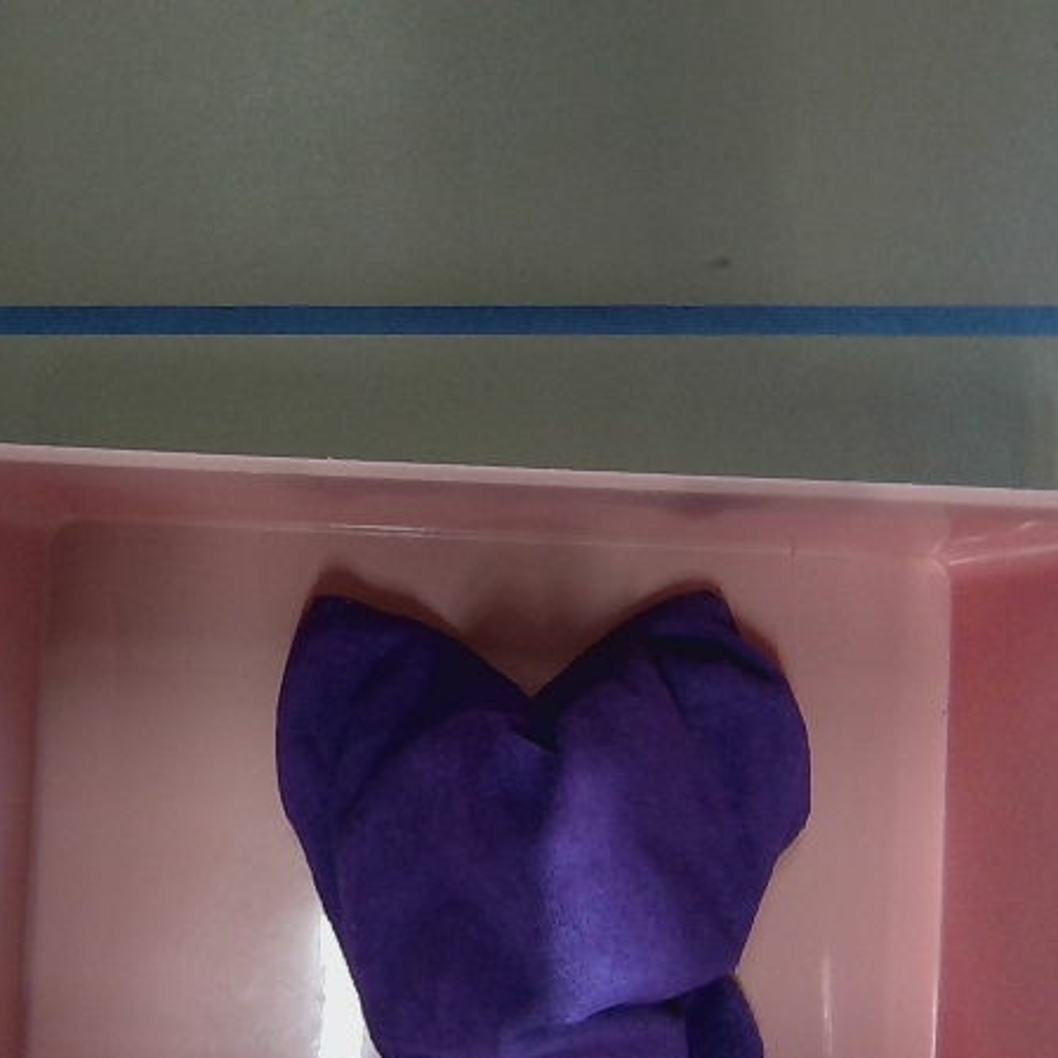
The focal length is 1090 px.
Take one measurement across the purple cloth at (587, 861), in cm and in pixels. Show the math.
Physical size ≈ 14.3 cm
Endpoints: (309, 861), (774, 861)
Size in pixels = 774 − 309 = 465 px
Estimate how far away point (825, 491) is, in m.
0.270
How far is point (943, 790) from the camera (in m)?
0.363
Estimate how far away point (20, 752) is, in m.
0.354
